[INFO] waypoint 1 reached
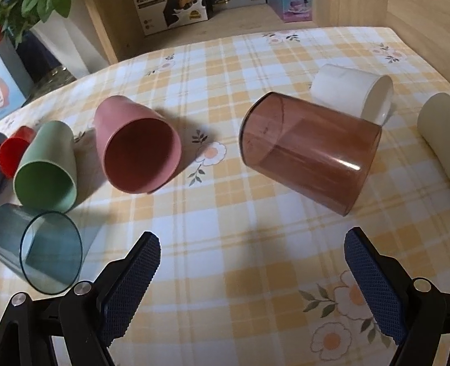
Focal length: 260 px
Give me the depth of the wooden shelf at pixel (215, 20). 0.540 meters
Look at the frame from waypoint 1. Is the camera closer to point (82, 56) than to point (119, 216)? no
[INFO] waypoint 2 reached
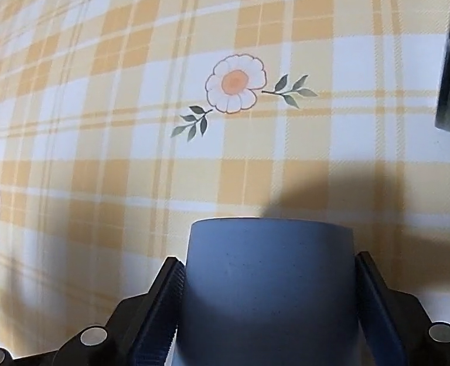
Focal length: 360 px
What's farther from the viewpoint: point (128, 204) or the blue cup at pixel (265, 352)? point (128, 204)
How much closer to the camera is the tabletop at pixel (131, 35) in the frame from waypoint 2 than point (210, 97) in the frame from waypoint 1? 0.093 meters
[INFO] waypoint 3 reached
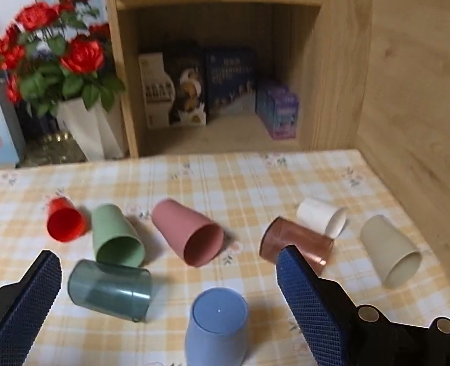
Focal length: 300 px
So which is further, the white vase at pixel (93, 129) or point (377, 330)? the white vase at pixel (93, 129)
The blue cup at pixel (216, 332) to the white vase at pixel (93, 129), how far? 0.536 meters
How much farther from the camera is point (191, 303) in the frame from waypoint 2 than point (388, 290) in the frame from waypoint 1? 0.036 meters
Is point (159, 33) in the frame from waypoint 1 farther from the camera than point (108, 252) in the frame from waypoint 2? yes
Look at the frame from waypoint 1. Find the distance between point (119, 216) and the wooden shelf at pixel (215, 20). 0.540 meters
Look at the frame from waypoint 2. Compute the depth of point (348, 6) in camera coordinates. 0.144 meters
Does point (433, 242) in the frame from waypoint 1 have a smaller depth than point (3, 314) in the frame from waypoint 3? no
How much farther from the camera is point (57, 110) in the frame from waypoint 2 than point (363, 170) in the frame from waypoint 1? 0.089 meters
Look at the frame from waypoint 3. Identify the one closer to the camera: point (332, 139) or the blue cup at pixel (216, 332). the blue cup at pixel (216, 332)
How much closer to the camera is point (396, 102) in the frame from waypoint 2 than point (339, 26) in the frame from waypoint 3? 0.425 meters
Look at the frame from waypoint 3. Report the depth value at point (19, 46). 0.433 meters
